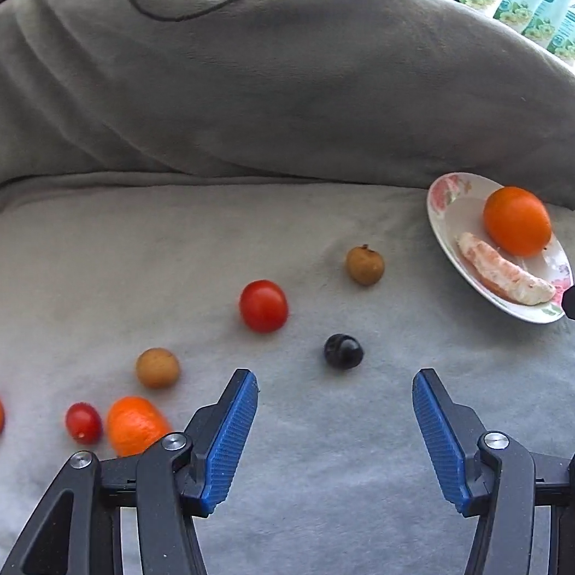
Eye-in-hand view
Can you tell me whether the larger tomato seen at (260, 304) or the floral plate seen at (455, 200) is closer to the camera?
The larger tomato, I think.

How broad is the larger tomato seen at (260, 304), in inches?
Approximately 1.2in.

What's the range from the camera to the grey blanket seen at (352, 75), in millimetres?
204mm from the camera.

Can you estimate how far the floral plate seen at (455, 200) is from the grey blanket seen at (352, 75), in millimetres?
Approximately 173mm.

